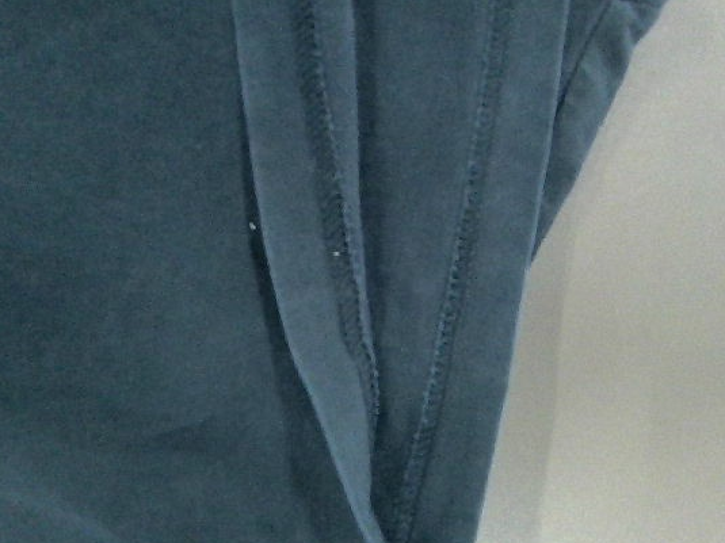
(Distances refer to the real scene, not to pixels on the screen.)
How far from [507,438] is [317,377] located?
0.065m

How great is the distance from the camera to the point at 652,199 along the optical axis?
193 mm

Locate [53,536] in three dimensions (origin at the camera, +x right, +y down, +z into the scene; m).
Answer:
(-0.082, 0.070, 0.167)

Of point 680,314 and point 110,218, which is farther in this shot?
point 680,314

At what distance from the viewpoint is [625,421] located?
198mm

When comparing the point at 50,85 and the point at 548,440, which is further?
the point at 548,440

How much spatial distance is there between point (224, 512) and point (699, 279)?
161mm

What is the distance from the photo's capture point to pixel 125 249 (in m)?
0.168

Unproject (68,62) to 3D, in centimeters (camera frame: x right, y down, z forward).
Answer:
(-7.6, -5.4, 16.6)

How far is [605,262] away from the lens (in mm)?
192

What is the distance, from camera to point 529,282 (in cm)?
18.9

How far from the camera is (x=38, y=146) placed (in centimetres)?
16.5

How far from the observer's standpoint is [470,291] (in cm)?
17.3

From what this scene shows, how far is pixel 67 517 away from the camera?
6.54 inches

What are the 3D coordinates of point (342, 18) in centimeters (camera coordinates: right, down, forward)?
(-0.5, -6.8, 16.8)

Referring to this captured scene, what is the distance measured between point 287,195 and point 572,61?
89 millimetres

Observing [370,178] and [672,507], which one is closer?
[370,178]

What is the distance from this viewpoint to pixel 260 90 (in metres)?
0.168

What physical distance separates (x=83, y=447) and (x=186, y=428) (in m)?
0.026

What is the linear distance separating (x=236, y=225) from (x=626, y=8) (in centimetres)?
12.6

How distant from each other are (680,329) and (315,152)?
5.08 inches
